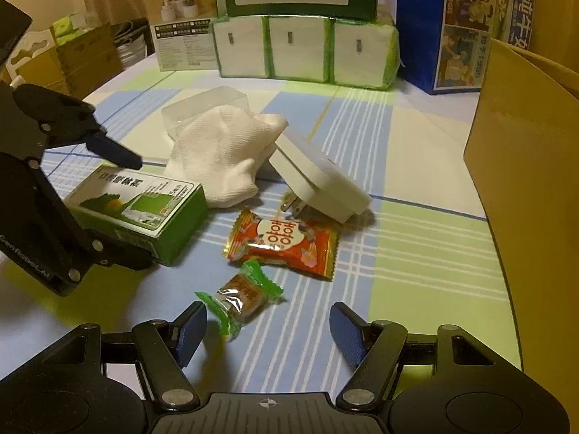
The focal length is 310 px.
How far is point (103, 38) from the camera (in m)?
0.98
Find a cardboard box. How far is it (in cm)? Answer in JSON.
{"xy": [454, 2], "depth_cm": 25.5}
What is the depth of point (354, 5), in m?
0.29
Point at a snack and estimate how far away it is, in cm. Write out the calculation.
Pixel: (305, 245)
Opposite edges: (231, 232), (336, 251)
Apparent size = √((336 − 231)² + (251 − 232)²) = 107 px
Real size ≈ 6.9 cm
Depth = focal length × real size ÷ apparent size = 310 × 6.9 ÷ 107 = 20.0 cm
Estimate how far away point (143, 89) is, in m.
0.43
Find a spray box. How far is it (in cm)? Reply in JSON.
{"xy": [152, 212], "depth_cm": 19.6}
